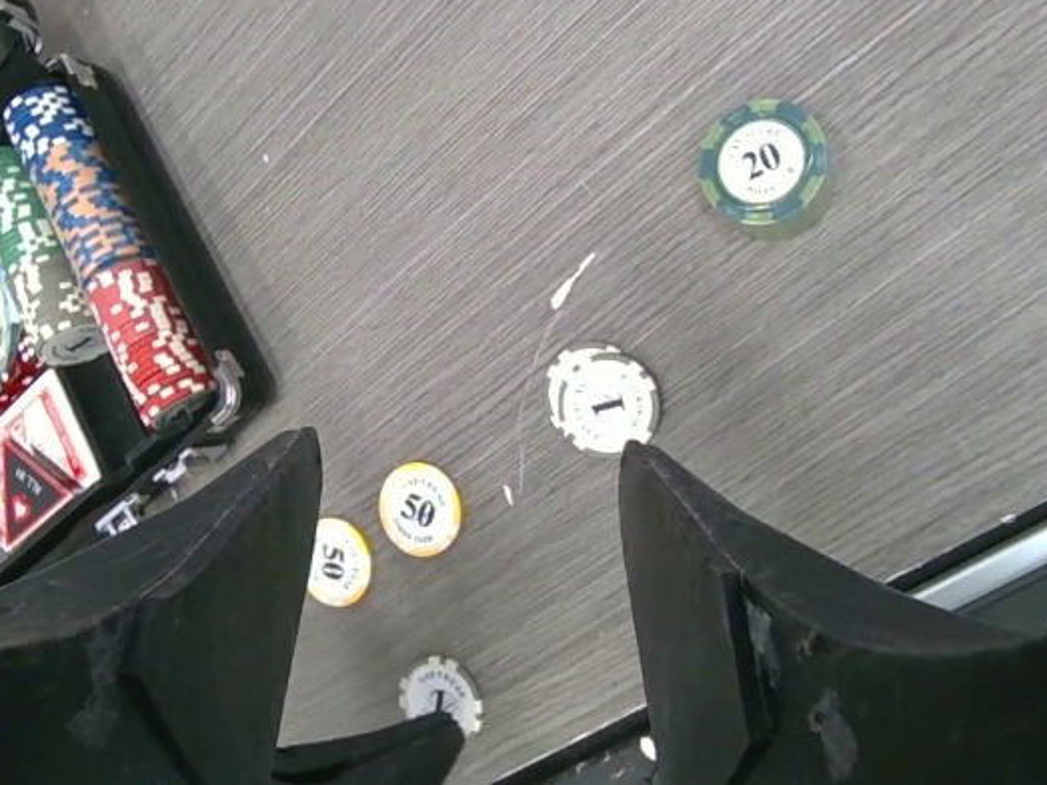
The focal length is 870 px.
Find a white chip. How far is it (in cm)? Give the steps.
Position in the image: (421, 507)
Opposite edges: (420, 463), (420, 555)
Span in the image = 555 - 463 = 92 px
True span ~ 3.9 cm
Depth = focal length * true span / span in the image = 870 * 3.9 / 92 = 36.9 cm
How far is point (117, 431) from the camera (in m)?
0.43
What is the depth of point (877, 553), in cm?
29.3
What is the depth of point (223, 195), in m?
0.42
